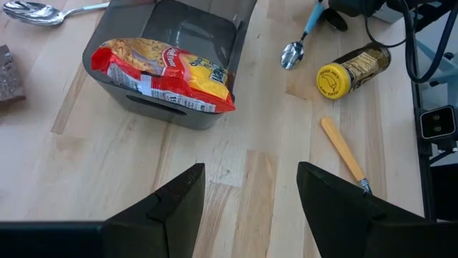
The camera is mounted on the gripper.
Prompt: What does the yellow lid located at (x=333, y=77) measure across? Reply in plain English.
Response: In reality, the yellow lid located at (x=333, y=77) is 4.6 centimeters wide.

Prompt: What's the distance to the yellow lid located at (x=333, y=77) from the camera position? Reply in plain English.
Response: Seen from the camera, the yellow lid located at (x=333, y=77) lies at a depth of 31.3 centimeters.

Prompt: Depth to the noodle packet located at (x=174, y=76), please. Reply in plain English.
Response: The depth of the noodle packet located at (x=174, y=76) is 18.1 centimeters.

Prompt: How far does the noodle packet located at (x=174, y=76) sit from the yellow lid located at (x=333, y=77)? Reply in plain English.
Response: Going straight from the yellow lid located at (x=333, y=77) to the noodle packet located at (x=174, y=76) covers 22.7 centimeters.

